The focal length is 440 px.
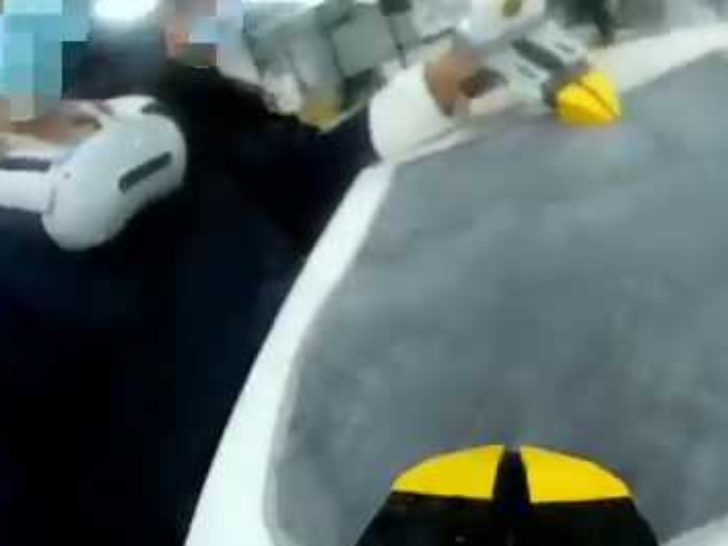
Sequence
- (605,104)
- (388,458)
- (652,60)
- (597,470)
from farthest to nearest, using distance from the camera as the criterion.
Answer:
1. (652,60)
2. (605,104)
3. (388,458)
4. (597,470)

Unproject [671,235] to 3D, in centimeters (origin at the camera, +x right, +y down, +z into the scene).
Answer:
(12.6, -1.5, 14.9)

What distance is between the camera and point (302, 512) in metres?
0.150

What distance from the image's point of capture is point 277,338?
293mm

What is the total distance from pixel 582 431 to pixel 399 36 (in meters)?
4.735

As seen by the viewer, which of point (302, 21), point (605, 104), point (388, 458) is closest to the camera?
point (388, 458)

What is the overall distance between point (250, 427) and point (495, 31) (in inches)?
13.61

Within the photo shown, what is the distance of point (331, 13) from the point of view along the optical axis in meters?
4.122

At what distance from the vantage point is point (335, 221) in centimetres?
42.0

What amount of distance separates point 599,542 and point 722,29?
78.9cm

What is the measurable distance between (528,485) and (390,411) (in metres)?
0.085

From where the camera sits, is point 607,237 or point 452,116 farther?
point 452,116

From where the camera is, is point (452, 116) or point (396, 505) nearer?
point (396, 505)

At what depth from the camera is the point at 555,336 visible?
5.81 inches

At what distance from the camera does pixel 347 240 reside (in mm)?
349

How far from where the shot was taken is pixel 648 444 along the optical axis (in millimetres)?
96

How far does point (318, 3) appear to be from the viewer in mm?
4033

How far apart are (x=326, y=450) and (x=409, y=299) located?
0.292 ft

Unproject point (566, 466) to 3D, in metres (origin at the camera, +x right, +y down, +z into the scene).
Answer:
(0.044, 0.046, 0.087)

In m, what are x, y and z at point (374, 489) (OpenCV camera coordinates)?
(-0.001, 0.075, 0.140)

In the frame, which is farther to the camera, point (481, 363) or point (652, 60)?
point (652, 60)

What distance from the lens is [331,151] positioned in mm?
548

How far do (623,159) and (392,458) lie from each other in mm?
211
